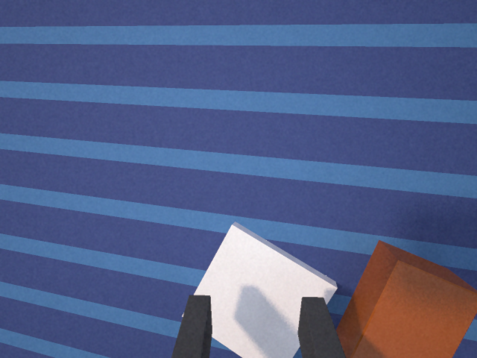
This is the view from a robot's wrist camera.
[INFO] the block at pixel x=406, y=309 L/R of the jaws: Right
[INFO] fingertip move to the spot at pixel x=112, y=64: Left by 3.2 inches, up by 3.7 inches and forward by 3.4 inches
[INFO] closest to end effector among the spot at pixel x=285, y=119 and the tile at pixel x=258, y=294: The tile at pixel x=258, y=294
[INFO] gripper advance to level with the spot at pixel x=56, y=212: 2.6 inches
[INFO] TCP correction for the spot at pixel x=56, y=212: Left by 4.8 inches and up by 0.4 inches
